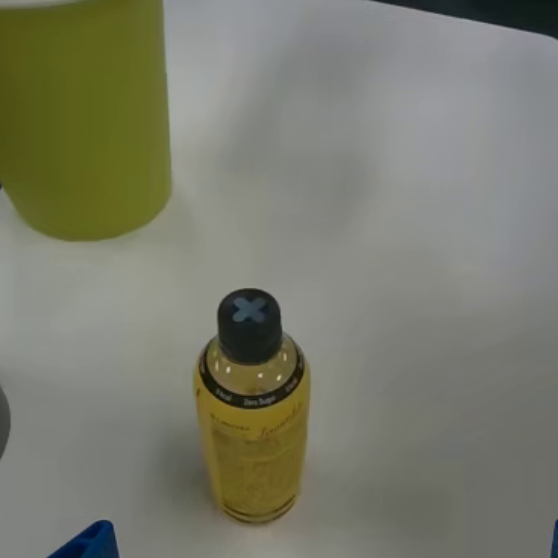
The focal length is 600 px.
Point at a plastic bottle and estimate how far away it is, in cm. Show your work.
Location: (253, 417)
Endpoints: (196, 406), (308, 406)
Apparent size = 308 - 196 = 112 px
Physical size ≈ 6.0 cm
Distance from the camera = focal length · physical size / apparent size = 600 · 6.0 / 112 = 32.1 cm
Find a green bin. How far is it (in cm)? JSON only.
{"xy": [78, 108], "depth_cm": 45.6}
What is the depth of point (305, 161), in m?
0.67
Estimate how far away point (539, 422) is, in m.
0.51
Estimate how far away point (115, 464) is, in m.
0.45
